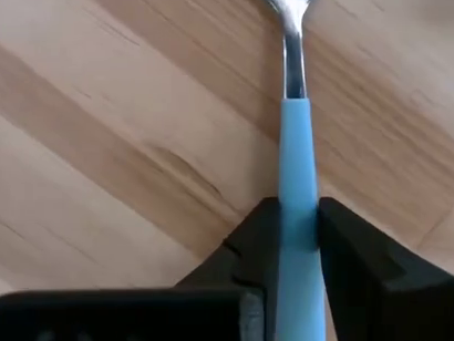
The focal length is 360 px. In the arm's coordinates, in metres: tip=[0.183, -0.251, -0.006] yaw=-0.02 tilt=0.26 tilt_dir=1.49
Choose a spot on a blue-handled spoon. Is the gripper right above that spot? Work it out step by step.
Blue-handled spoon: at (292, 85)
Spot straight below the gripper: (300, 213)
Offset right in the picture ≈ -0.002 m
Offset up in the picture ≈ 0.038 m
Picture right, in the arm's axes = (cos(yaw), sin(yaw)) = (cos(-0.02), sin(-0.02)) = (1.000, -0.020)
Picture up, in the arm's axes = (-sin(yaw), cos(yaw)) = (0.020, 1.000)
Move = offset right × picture right + offset up × picture up = -0.002 × (1.000, -0.020) + 0.038 × (0.020, 1.000) = (-0.001, 0.038) m
Goal = tip + move = (0.183, -0.251) + (-0.001, 0.038) = (0.182, -0.213) m
Length of the move = √((-0.001)² + 0.038²) = 0.038 m
Lined up (within 0.02 m)? 0.038 ≥ 0.02, so no
